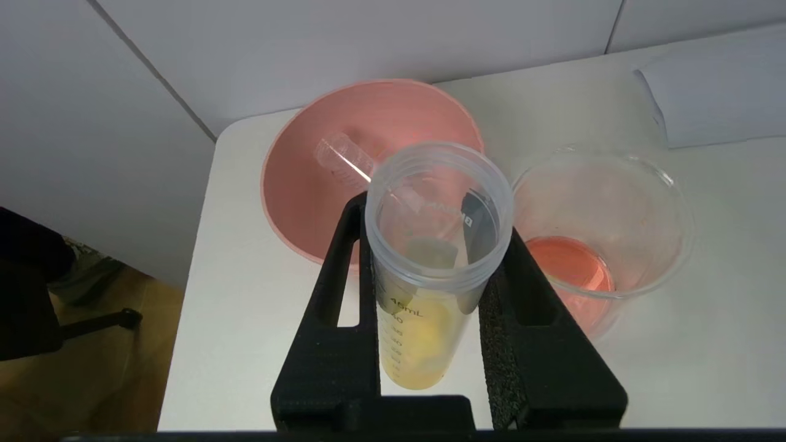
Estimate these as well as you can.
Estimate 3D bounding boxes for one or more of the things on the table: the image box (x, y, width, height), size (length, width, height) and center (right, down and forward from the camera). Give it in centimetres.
clear plastic cup: [314, 132, 61, 60], [4.3, 2.9, 5.7], [-3.0, -3.9, 31.9] cm

